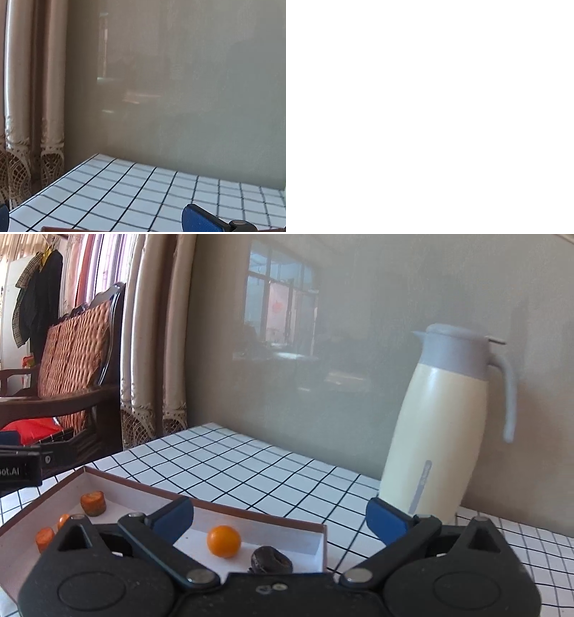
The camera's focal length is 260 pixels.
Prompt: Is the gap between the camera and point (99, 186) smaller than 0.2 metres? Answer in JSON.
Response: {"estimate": false}

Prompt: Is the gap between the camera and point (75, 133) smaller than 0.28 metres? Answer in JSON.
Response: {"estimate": false}

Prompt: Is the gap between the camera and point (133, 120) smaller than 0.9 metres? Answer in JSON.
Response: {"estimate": true}

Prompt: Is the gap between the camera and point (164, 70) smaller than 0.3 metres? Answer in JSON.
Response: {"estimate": false}

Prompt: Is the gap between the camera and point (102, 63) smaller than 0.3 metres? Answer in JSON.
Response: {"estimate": false}

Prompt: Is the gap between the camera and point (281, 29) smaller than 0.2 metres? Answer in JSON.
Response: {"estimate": false}

